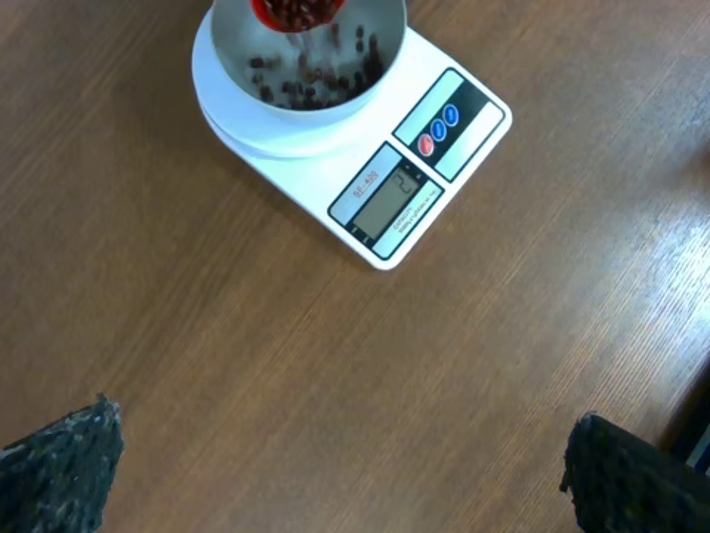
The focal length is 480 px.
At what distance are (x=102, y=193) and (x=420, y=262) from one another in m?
0.250

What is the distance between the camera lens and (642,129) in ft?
1.187

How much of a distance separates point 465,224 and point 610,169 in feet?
0.384

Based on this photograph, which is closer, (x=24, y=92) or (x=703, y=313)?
(x=703, y=313)

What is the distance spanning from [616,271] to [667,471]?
0.312 metres

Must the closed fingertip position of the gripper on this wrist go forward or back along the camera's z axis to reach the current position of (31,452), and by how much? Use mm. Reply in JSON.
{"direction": "back", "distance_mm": 24}

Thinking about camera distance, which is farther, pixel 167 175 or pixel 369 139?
pixel 167 175

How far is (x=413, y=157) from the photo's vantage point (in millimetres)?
344

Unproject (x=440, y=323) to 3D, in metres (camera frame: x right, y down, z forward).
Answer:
(0.061, 0.041, 0.346)

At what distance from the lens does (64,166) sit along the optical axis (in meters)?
0.373

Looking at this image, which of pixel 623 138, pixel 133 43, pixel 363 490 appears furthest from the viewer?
pixel 133 43

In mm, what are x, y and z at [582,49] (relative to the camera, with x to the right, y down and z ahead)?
(177, -169, 372)

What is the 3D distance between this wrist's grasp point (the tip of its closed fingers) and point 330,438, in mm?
257

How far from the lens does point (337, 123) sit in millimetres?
325

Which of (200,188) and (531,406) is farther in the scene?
(200,188)

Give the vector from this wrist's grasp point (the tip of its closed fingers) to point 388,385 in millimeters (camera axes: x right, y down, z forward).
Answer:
(25, 50, 245)

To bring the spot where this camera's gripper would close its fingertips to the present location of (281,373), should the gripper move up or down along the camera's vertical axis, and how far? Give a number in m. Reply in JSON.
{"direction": "down", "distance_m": 0.043}

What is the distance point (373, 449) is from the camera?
334 millimetres

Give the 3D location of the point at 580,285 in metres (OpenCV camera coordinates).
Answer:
(0.163, 0.013, 0.347)

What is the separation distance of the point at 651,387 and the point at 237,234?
12.44 inches

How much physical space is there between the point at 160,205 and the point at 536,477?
0.336m

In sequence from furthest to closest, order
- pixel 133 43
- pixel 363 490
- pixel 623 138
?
pixel 133 43 → pixel 623 138 → pixel 363 490

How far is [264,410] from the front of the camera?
34.0cm

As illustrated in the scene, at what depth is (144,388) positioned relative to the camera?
34.5 cm

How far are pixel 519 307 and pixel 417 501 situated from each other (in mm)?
153

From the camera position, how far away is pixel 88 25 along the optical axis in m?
0.390

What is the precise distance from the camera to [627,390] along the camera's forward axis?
0.335 metres
